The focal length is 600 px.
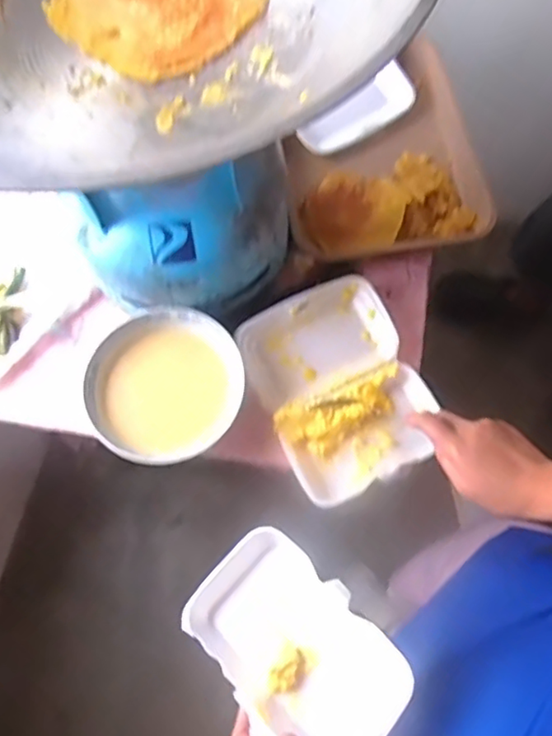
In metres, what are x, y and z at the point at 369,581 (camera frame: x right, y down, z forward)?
(0.201, 0.453, 1.298)

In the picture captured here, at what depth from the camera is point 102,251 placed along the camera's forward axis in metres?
0.625

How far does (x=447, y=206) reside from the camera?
78.2cm

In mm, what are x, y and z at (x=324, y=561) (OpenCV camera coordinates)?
(106, 415, 1314)

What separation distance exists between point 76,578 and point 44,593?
0.222 ft

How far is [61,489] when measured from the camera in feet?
4.390

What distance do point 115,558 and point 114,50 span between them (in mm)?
1127

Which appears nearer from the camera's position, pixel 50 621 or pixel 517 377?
pixel 50 621

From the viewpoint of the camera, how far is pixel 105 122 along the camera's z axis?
430 mm

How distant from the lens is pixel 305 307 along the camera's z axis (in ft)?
2.338

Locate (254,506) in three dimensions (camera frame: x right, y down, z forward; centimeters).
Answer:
(-4.4, 30.1, 133.7)

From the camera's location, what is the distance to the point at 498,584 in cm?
55.4

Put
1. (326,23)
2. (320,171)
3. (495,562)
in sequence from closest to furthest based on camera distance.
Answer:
(326,23) → (495,562) → (320,171)

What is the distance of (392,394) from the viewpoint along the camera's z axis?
2.345 ft

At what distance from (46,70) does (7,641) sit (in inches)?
48.32

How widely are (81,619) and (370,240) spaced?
41.13 inches

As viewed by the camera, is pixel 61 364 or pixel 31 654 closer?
pixel 61 364

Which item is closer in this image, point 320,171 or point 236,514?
point 320,171

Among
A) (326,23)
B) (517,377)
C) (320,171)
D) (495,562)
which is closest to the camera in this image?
(326,23)

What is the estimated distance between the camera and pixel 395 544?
4.196 feet

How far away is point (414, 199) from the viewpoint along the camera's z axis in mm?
765

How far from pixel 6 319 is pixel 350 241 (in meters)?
0.433

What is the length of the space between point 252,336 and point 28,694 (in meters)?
1.040
